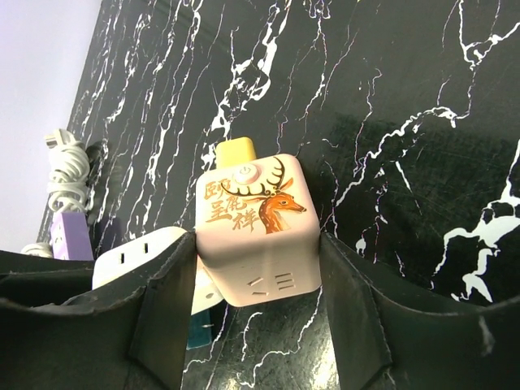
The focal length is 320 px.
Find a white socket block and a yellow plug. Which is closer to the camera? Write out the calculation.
White socket block: at (257, 227), depth: about 14.0 cm
Yellow plug: at (233, 152), depth: about 19.9 cm
Compare the depths: 14.0 < 19.9
Closer to the camera: white socket block
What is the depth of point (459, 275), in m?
0.14
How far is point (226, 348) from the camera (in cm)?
24.1
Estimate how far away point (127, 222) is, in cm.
38.4
